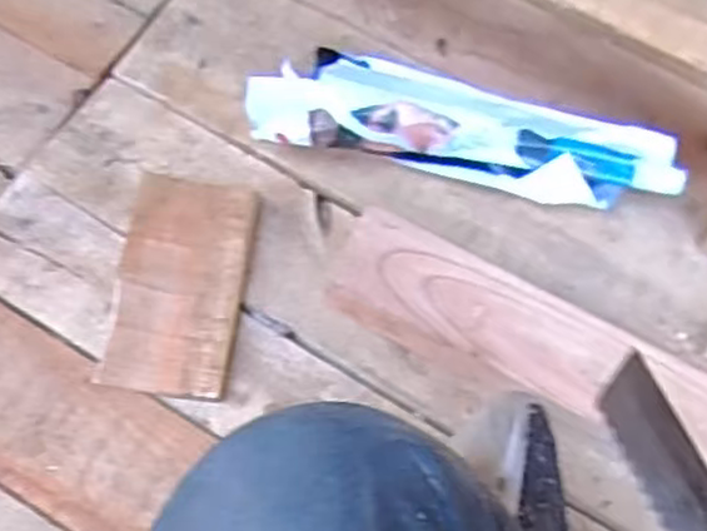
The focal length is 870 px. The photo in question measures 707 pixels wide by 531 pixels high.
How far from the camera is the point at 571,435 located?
1.625 ft

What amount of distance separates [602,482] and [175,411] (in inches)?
9.75

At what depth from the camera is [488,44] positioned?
619mm

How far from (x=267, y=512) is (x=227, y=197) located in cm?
30.4

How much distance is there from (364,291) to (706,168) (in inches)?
10.34

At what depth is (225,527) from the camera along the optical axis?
10.74 inches

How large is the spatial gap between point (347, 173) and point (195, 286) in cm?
12.6

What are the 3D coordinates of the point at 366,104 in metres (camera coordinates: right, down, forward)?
(0.008, -0.097, 0.524)

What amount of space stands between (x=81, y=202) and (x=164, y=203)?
2.20 inches

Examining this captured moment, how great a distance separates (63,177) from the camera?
1.819 ft

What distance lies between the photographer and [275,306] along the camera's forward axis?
0.53 metres

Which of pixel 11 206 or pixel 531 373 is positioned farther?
pixel 11 206

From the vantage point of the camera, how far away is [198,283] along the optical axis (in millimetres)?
522

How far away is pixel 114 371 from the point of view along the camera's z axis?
19.64 inches

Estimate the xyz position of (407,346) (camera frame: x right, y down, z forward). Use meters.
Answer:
(0.032, 0.048, 0.520)

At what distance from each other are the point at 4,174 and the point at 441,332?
298 millimetres

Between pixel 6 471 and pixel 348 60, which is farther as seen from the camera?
pixel 348 60

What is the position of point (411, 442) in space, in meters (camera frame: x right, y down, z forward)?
(0.020, 0.060, 0.295)

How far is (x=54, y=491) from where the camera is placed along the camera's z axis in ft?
1.58

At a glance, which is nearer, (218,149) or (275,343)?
(275,343)

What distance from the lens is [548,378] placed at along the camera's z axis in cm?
49.1
